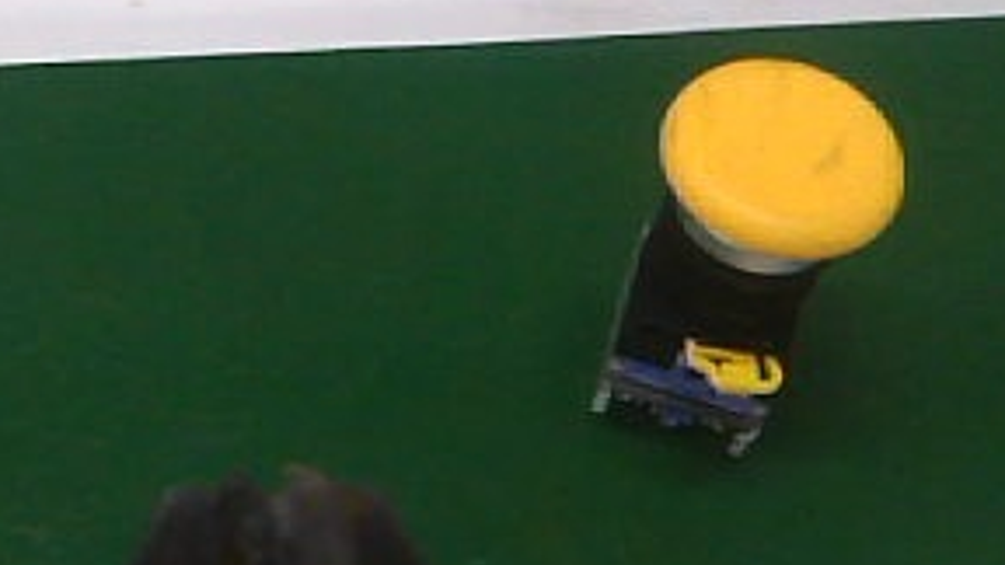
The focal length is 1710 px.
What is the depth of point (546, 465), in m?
0.321
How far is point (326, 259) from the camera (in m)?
0.345
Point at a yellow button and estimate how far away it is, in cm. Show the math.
Position in the image: (786, 162)
Opposite edges: (664, 160), (902, 160)
Span in the image = 902 - 664 = 238 px
True span ≈ 3.8 cm
Distance from the camera = focal length · true span / span in the image = 1710 · 3.8 / 238 = 27.3 cm
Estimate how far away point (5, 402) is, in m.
0.325
